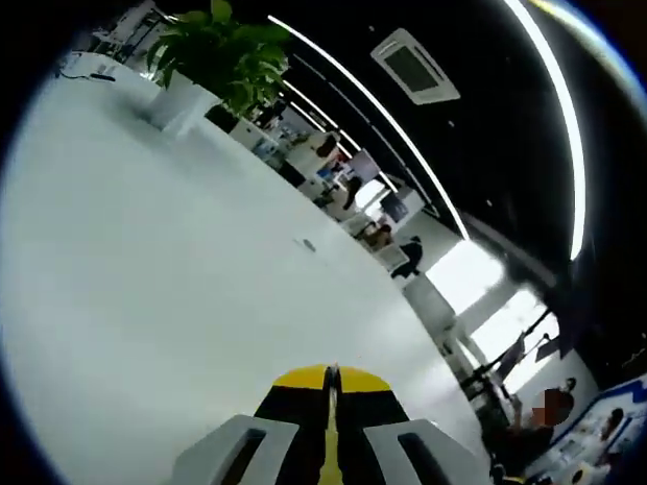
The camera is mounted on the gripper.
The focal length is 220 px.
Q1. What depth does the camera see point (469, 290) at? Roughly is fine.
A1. Roughly 4.2 m

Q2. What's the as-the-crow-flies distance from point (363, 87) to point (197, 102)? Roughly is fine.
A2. Roughly 3.7 m

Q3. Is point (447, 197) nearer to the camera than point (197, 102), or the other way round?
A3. Point (197, 102)

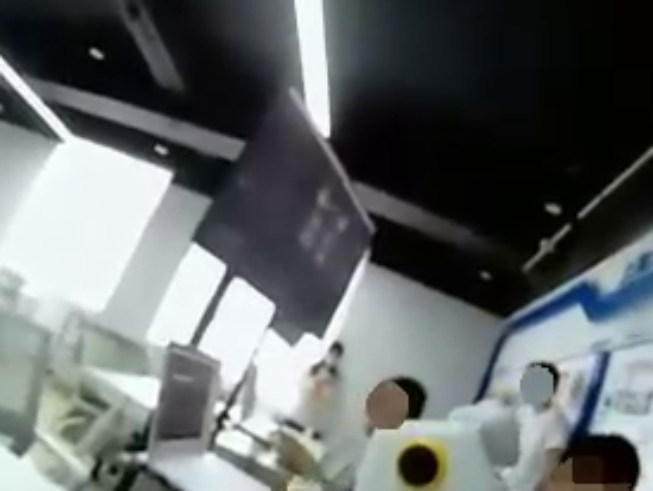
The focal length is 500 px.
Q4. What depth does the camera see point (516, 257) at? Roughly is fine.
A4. Roughly 3.9 m

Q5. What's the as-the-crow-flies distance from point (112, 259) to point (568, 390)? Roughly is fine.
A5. Roughly 4.3 m

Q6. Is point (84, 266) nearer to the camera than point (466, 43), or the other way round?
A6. Point (466, 43)

